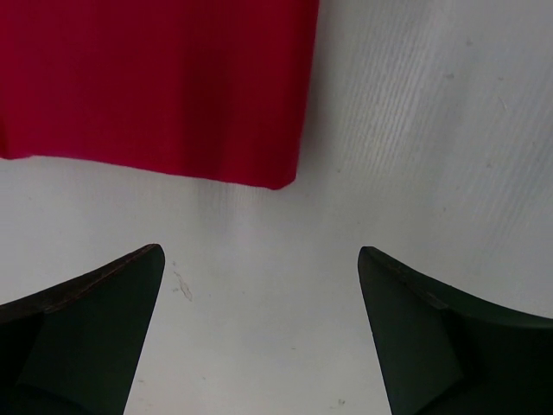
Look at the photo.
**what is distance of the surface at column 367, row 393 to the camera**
0.310 meters.

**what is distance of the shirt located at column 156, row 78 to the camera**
0.175 meters.

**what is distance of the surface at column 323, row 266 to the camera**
0.242 meters.

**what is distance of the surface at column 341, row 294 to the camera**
0.253 meters.

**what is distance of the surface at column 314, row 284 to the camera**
0.250 meters.

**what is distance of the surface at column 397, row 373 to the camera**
0.104 meters.

